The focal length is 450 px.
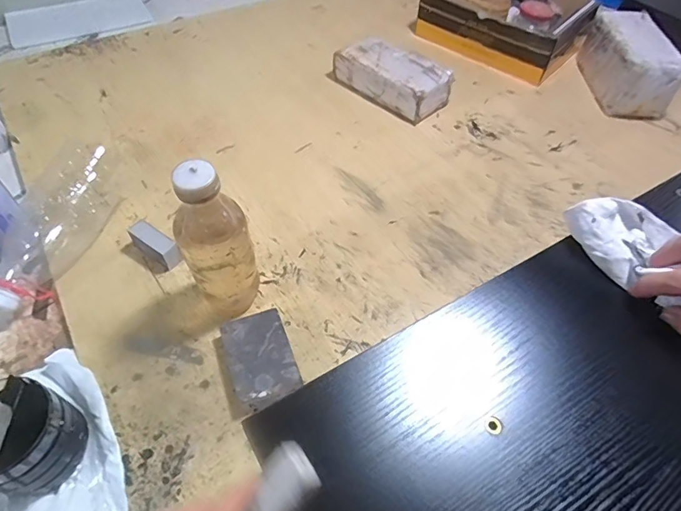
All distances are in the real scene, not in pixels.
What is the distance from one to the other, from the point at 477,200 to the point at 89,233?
568mm

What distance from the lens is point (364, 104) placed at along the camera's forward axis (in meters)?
0.858

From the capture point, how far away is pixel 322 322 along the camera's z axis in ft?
1.803

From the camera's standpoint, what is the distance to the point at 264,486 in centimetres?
25.9

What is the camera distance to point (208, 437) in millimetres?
461

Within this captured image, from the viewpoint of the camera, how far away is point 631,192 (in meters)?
0.753

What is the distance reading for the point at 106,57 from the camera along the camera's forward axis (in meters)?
0.943

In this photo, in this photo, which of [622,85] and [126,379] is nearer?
[126,379]

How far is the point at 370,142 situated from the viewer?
78.2 cm

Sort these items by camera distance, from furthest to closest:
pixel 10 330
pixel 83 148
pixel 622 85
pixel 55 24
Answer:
pixel 55 24 > pixel 622 85 > pixel 83 148 > pixel 10 330

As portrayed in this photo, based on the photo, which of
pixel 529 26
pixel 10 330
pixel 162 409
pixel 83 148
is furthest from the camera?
pixel 529 26

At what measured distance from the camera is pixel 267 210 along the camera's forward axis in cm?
66.6

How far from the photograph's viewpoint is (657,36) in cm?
88.5

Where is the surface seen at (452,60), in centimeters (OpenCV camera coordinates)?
(25.3, -44.2, 101.1)

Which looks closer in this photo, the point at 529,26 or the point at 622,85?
the point at 622,85

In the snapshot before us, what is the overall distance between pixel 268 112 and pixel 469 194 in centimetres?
39.8

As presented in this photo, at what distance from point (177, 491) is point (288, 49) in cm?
89.5

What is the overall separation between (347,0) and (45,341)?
1063 mm

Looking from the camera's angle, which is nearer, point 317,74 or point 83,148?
point 83,148

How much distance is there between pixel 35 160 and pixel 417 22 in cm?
84.9

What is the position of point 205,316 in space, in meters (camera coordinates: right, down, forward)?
(-0.166, 0.075, 0.549)

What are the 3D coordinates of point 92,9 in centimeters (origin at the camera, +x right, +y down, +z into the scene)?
(-59.5, -58.9, 106.9)

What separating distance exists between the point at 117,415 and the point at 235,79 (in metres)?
0.674
